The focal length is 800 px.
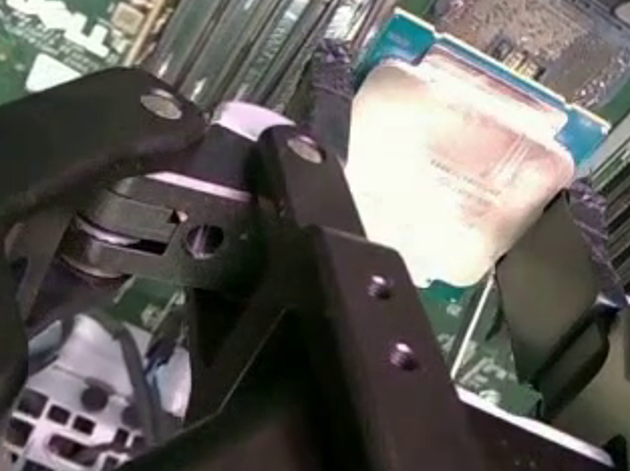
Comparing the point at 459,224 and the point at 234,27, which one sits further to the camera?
the point at 234,27

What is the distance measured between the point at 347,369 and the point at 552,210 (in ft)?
0.281

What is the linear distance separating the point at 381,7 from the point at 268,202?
10.3 cm

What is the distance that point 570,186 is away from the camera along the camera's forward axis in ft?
0.477

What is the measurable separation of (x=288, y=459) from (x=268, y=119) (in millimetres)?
64

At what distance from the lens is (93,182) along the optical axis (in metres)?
0.091

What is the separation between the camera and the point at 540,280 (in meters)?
0.141

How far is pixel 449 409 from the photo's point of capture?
0.242ft

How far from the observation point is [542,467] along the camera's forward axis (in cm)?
8.4

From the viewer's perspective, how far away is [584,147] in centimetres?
14.2

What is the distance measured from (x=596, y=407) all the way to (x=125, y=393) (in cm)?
24.7

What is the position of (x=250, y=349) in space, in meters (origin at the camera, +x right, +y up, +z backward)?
(-0.007, -0.013, -0.094)

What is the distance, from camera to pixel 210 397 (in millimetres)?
99

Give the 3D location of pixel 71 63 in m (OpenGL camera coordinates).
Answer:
(-0.063, 0.045, -0.214)

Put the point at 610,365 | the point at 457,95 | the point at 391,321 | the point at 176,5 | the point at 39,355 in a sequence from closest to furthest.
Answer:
the point at 391,321 → the point at 610,365 → the point at 457,95 → the point at 176,5 → the point at 39,355

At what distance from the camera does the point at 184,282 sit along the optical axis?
0.108 m

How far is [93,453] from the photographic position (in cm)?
30.9

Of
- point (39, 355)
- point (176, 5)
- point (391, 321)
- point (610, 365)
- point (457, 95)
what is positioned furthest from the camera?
point (39, 355)

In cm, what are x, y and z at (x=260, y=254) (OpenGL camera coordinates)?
(-0.7, -0.3, -10.8)

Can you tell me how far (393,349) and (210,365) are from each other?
0.109 feet

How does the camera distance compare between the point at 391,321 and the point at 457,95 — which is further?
the point at 457,95

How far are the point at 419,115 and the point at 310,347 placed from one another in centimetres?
6.6
